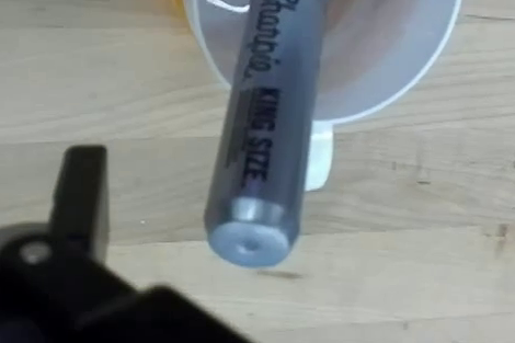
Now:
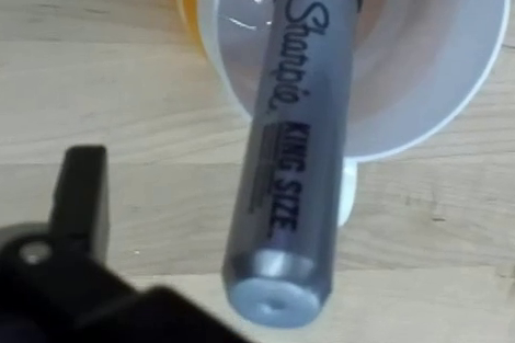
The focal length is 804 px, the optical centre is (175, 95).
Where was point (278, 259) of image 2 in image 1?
[252, 205]
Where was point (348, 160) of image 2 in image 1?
[323, 123]
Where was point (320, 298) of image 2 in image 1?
[289, 238]
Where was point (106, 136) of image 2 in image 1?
[108, 115]
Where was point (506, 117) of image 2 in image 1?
[485, 84]
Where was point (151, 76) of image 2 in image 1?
[149, 57]
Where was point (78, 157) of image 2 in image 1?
on the gripper
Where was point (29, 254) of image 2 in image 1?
on the gripper
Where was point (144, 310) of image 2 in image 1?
on the gripper
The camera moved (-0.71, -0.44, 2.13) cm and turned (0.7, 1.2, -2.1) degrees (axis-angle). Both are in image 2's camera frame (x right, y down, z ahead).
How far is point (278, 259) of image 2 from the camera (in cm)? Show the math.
Match in image 1: (252, 205)
Lens distortion: small
With the camera's turn undone = (252, 205) rotated by (-0.7, -1.2, 2.1) degrees = (231, 217)
Parallax in x = 231 - 278 = -47 px
Pixels from centre = 231 - 175 = 56 px
Depth = (focal length * move right - pixels from centre * move ahead) / parallax = (804 * (-0.71) - 56 * 2.13) / (-47) = (-570.84 - 119.28) / (-47) = -690.12 / (-47) = 14.7 cm
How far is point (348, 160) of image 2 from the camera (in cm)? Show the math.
Match in image 1: (323, 123)
Lens distortion: small
With the camera's turn undone = (323, 123) rotated by (-0.7, -1.2, 2.1) degrees = (304, 138)
Parallax in x = 304 - 348 = -44 px
Pixels from centre = 304 - 175 = 129 px
Depth = (focal length * move right - pixels from centre * move ahead) / parallax = (804 * (-0.71) - 129 * 2.13) / (-44) = (-570.84 - 274.77) / (-44) = -845.61 / (-44) = 19.2 cm
